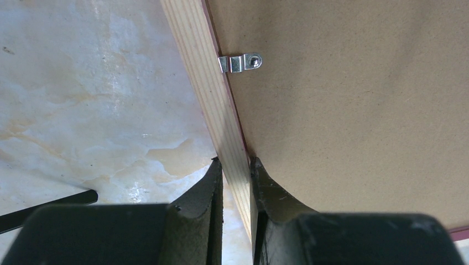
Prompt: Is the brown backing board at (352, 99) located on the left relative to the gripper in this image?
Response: no

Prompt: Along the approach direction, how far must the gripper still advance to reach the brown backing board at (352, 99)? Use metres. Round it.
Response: approximately 0.02m

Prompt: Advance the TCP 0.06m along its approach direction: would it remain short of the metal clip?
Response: no

